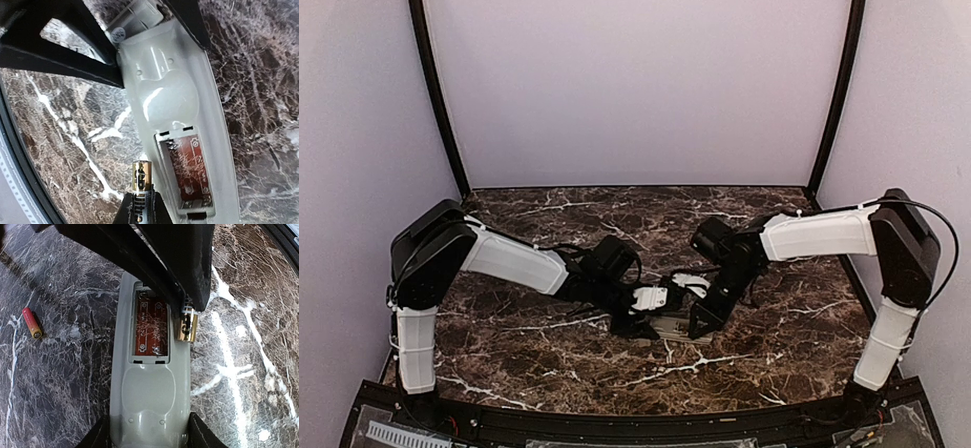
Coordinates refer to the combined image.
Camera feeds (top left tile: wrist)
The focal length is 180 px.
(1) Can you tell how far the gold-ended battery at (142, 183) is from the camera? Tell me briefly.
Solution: The gold-ended battery at (142, 183) sits about 88 mm away.
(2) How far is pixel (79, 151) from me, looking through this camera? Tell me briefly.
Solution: That's 150 mm.
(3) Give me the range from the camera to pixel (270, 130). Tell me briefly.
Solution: 93 mm from the camera.
